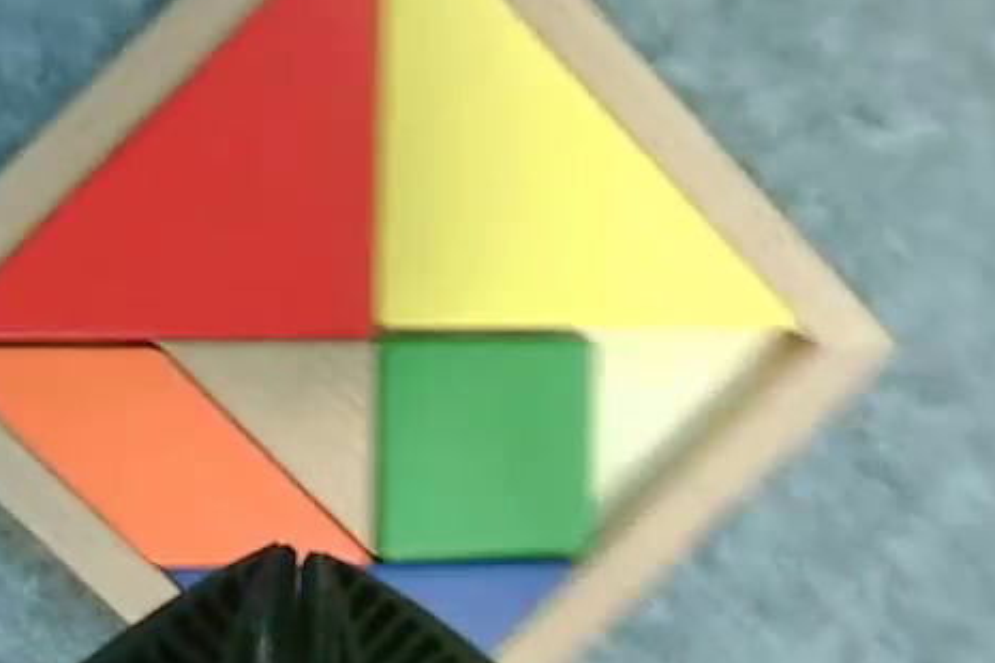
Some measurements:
Nudge the large yellow triangle located at x=529, y=217 a little leftward in the picture: are the red triangle located at x=219, y=227 and the large yellow triangle located at x=529, y=217 then further apart or closer together?
closer together
With the origin at the green square located at x=486, y=415 and x increasing to the left in the image, is the red triangle located at x=219, y=227's x coordinate positive or negative?
positive
If a waterline drawn on the image rose steadily from its bottom edge, which of the green square located at x=486, y=415 or the red triangle located at x=219, y=227 would it reach first?
the green square
